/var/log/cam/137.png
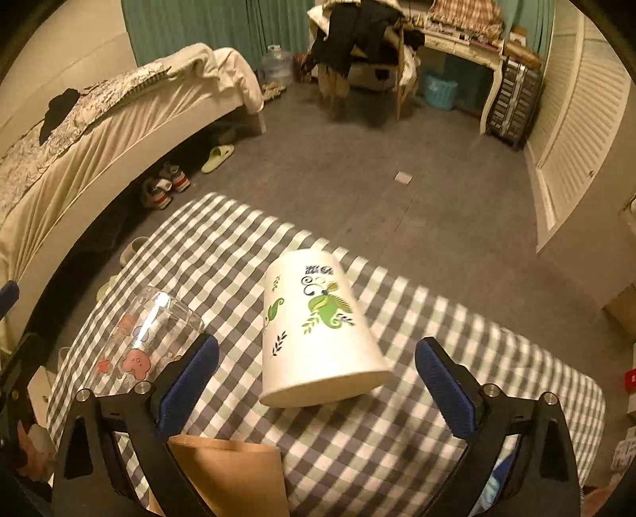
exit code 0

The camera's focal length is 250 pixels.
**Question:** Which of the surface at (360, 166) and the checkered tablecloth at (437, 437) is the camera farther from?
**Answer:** The surface at (360, 166).

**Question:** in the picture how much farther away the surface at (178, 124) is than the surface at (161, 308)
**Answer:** Depth difference is 718 millimeters.

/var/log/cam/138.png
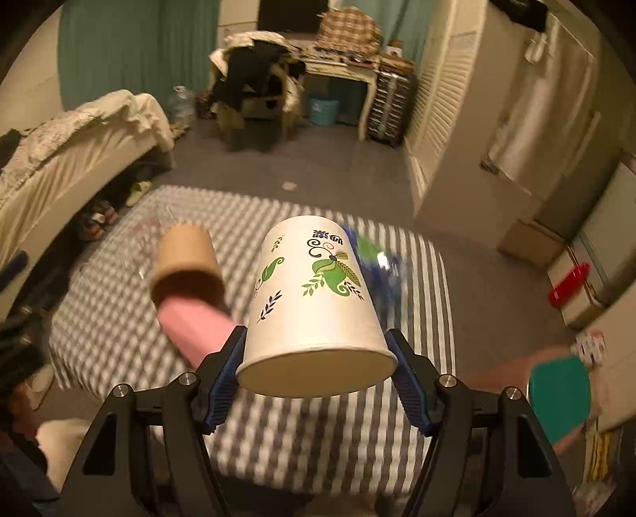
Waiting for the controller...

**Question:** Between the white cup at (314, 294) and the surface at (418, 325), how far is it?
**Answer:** Somewhere around 261 millimeters.

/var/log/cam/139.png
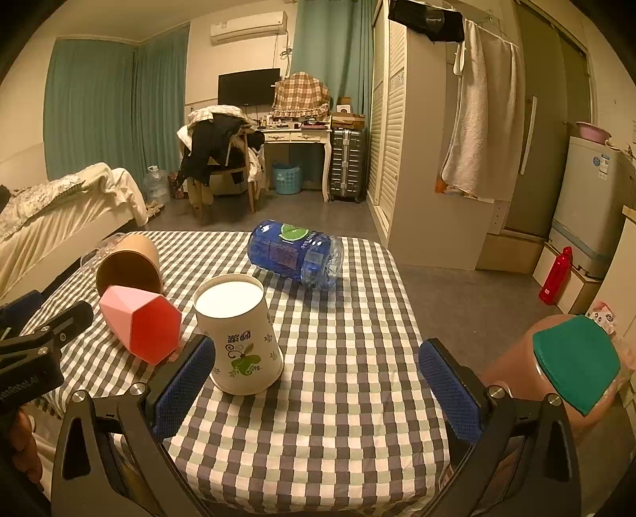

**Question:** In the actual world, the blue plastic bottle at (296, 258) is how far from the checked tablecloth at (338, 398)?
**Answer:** Around 155 millimeters, point to point.

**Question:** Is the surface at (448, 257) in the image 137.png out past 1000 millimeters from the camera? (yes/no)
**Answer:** no

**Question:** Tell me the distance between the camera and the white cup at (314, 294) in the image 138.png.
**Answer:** I'd estimate 90 millimeters.

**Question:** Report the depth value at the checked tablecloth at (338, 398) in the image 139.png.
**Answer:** Looks like 181 millimeters.

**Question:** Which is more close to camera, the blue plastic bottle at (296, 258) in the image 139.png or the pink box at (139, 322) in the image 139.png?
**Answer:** the pink box

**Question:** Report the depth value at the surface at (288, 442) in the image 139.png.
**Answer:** Close to 145 millimeters.

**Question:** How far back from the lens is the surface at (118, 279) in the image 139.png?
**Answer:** I'd estimate 237 millimeters.

